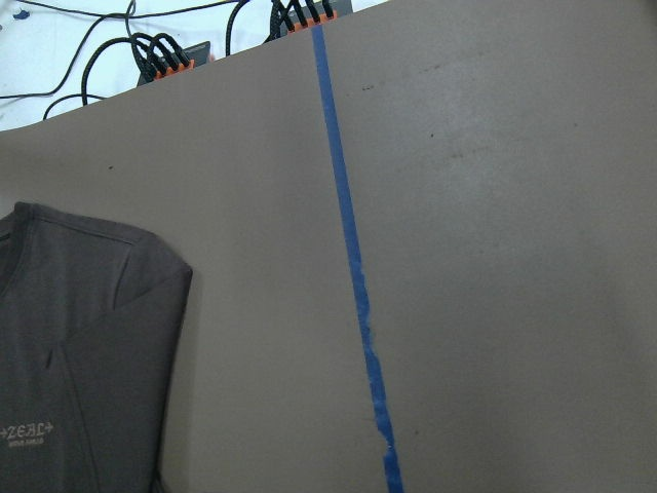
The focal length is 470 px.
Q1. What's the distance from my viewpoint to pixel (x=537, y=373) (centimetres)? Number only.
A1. 30.3

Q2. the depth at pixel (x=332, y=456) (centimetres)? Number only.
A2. 32.5

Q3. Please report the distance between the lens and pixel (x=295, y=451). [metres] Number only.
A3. 0.332

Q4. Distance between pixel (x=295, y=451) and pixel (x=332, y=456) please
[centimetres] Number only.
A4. 2.7

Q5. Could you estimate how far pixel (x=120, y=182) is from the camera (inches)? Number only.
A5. 17.3

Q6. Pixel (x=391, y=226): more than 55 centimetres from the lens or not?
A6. no

